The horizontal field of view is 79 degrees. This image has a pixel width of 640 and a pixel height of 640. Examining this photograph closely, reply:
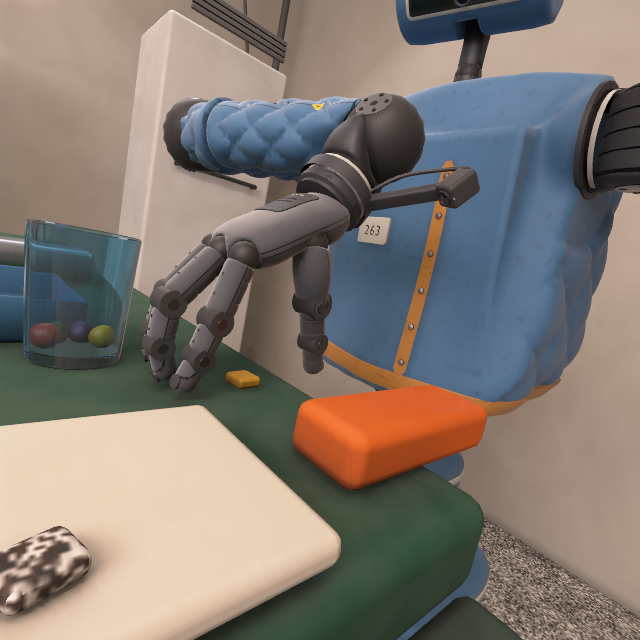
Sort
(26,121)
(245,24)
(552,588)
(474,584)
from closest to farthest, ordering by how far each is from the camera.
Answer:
(474,584) → (552,588) → (245,24) → (26,121)

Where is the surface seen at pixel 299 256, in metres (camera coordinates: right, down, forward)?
(-0.015, -0.045, 0.275)

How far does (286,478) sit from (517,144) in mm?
442

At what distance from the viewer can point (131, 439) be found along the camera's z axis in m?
0.155

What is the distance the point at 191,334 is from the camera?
406mm

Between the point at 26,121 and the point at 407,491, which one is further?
the point at 26,121

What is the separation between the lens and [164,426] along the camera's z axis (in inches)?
6.69

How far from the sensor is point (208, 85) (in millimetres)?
1781

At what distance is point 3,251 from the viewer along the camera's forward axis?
0.524 meters

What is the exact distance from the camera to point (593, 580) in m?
1.401

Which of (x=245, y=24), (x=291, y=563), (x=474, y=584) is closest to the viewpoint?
(x=291, y=563)

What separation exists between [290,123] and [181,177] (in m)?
1.641

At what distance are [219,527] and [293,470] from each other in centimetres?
7.5

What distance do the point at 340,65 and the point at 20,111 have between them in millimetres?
1896

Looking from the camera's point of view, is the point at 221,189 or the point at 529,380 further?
the point at 221,189

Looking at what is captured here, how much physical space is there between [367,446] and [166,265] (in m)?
1.871

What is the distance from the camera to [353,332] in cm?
60.8

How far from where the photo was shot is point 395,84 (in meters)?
2.175

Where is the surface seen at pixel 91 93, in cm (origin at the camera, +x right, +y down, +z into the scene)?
(-137.6, -136.4, 233.7)

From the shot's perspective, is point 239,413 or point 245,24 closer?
point 239,413

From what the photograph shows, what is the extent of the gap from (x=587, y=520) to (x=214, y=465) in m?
1.769

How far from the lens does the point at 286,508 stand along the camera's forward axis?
13.2cm

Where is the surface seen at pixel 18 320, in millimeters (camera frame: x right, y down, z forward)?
(-216, 0, 278)
